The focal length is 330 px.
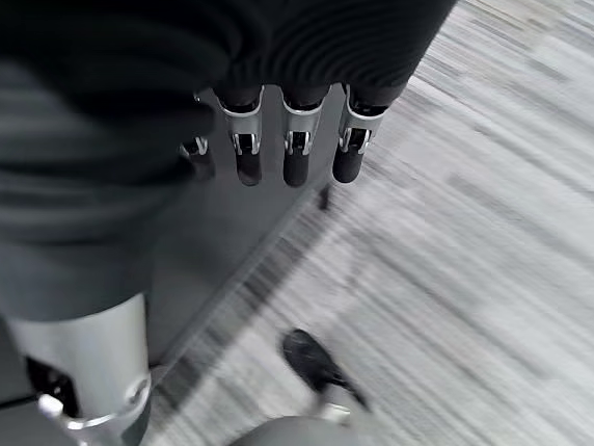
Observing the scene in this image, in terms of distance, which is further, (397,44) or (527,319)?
(527,319)

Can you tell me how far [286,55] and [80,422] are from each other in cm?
9.7

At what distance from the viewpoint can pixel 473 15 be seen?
2.702 feet

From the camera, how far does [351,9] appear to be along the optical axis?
0.067 meters

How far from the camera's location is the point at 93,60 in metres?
0.044

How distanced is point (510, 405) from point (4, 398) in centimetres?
64.7

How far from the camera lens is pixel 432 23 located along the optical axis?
77 mm

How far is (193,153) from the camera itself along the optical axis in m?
0.149

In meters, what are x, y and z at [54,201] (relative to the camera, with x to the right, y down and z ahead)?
(-0.036, -0.003, 0.047)

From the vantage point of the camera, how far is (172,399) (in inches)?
22.55

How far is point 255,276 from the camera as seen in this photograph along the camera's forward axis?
63.7 cm

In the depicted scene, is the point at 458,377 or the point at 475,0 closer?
the point at 458,377

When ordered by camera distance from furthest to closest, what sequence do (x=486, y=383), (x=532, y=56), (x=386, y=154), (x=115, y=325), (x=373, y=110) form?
(x=532, y=56) → (x=386, y=154) → (x=486, y=383) → (x=373, y=110) → (x=115, y=325)

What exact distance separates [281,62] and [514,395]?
0.651 m

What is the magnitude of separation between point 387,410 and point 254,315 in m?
0.278

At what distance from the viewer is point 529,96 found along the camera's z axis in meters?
0.737

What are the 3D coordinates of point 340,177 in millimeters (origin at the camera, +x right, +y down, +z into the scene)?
(24, -26, 193)

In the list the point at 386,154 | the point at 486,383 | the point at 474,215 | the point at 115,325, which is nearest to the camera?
the point at 115,325

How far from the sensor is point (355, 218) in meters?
0.661

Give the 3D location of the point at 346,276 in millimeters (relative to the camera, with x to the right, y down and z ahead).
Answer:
(92, 101, 622)

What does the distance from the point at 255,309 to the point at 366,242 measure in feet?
0.816

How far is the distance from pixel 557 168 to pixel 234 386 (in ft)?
2.413
